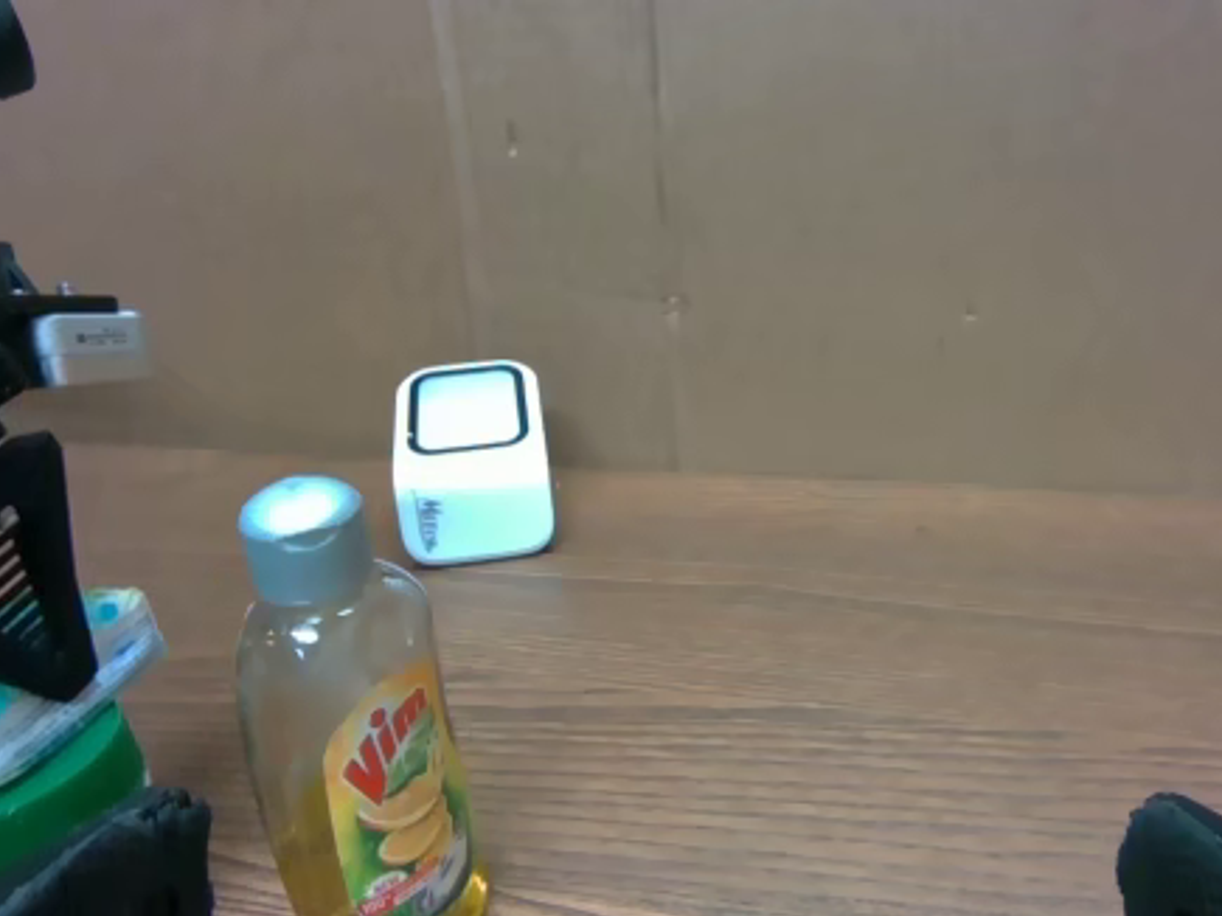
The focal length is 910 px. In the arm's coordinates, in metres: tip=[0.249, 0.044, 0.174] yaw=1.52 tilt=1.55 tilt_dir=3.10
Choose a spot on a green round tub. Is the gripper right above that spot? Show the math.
Green round tub: pixel (4, 816)
Spot straight below the gripper: below the image
Offset right in the image ~ -0.199 m
Offset up in the image ~ 0.118 m
Image right, in the arm's axes = (cos(yaw), sin(yaw)) = (cos(1.52), sin(1.52)) = (0.051, 0.999)
Image up, in the arm's axes = (-sin(yaw), cos(yaw)) = (-0.999, 0.051)
Move = offset right * image right + offset up * image up = -0.199 * (0.051, 0.999) + 0.118 * (-0.999, 0.051) = (-0.128, -0.193) m
Goal = tip + move = (0.249, 0.044) + (-0.128, -0.193) = (0.121, -0.149) m
Distance to move = sqrt((-0.128)**2 + (-0.193)**2) = 0.232 m
Lined up (within 0.02 m)? 0.232 >= 0.02, so no
